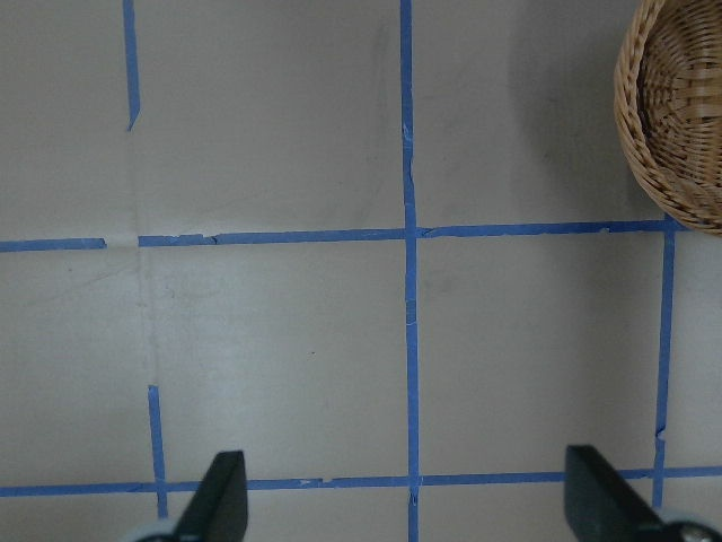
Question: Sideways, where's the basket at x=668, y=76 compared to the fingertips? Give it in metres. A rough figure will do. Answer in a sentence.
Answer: The left-right offset of the basket at x=668, y=76 with respect to the end effector is 0.25 metres right.

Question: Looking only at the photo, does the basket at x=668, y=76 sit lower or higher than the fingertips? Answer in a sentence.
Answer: The basket at x=668, y=76 is higher in the photo.

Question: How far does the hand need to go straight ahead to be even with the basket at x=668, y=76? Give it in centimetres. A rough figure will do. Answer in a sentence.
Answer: Along the tool axis, the basket at x=668, y=76 sits beyond the tool tip by 30 centimetres.

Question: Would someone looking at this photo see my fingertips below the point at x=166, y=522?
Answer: No.

